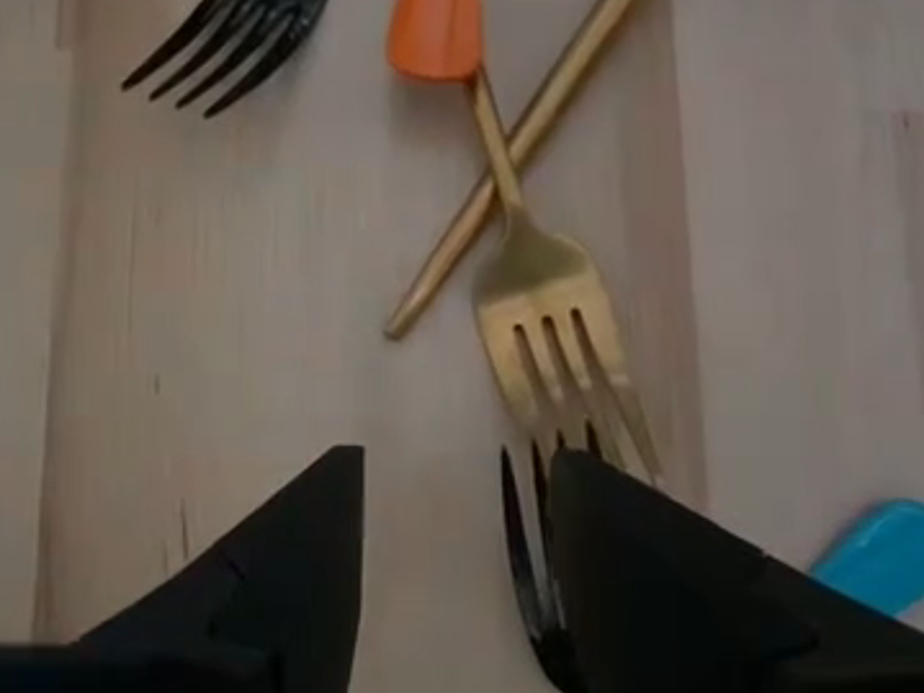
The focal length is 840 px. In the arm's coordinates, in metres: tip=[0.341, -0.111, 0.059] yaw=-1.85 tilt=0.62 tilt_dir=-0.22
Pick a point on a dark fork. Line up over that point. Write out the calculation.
Dark fork: pixel (261, 9)
Spot straight below the gripper: (457, 527)
Error right in the image ≈ -0.043 m
Error up in the image ≈ 0.115 m
Image right, in the arm's axes = (cos(yaw), sin(yaw)) = (cos(-1.85), sin(-1.85)) = (-0.276, -0.961)
Image up, in the arm's axes = (-sin(yaw), cos(yaw)) = (0.961, -0.276)
Move = error right × image right + error up × image up = -0.043 × (-0.276, -0.961) + 0.115 × (0.961, -0.276) = (0.122, 0.010) m
New position = tip + move = (0.341, -0.111) + (0.122, 0.010) = (0.463, -0.101) m
Length of the move = √(0.122² + 0.010²) = 0.122 m
Lined up before moving (within 0.02 m)? 0.122 ≥ 0.02, so no
